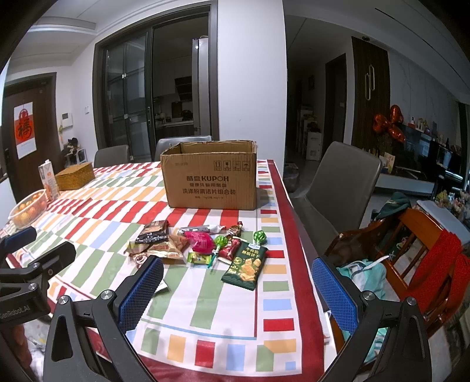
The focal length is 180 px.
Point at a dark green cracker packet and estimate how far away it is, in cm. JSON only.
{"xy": [243, 271], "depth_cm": 27.3}
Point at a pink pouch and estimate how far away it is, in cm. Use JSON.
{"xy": [201, 241], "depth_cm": 30.8}
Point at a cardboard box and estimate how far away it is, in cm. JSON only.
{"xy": [214, 175], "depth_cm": 41.4}
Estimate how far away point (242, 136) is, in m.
1.534
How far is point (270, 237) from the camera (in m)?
0.364
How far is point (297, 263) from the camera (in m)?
0.298
